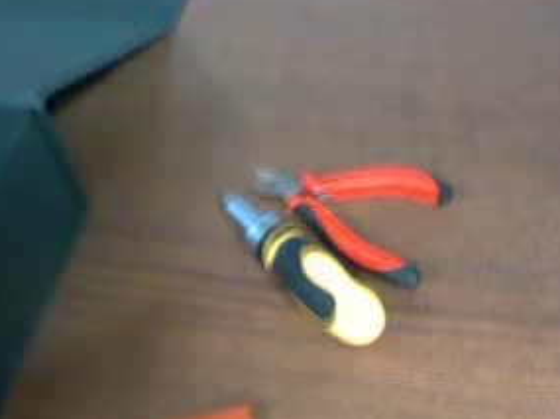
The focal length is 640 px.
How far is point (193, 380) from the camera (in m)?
0.309
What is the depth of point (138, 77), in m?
0.432
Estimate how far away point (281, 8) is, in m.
0.458
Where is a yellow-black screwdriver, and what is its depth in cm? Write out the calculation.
Position in the image: (342, 301)
Opposite edges: (283, 284), (320, 247)
Apparent size = sqrt((320 - 283)^2 + (284 - 247)^2) = 52 px
Physical size ≈ 2.6 cm
Distance from the camera = focal length * physical size / apparent size = 640 * 2.6 / 52 = 32.0 cm
